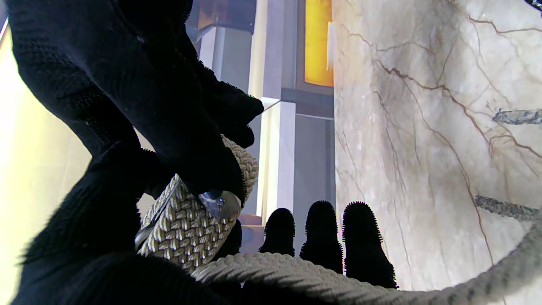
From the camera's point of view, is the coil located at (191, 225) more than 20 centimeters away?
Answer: No
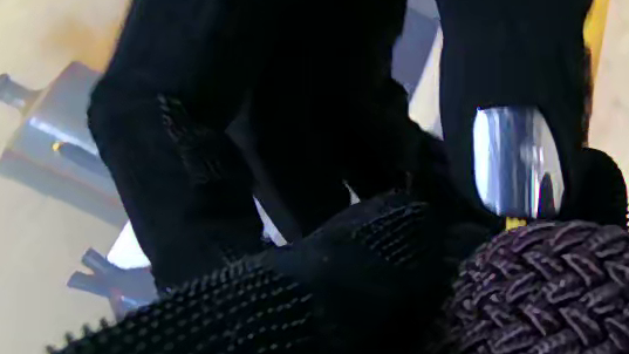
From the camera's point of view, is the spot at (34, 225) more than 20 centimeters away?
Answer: Yes
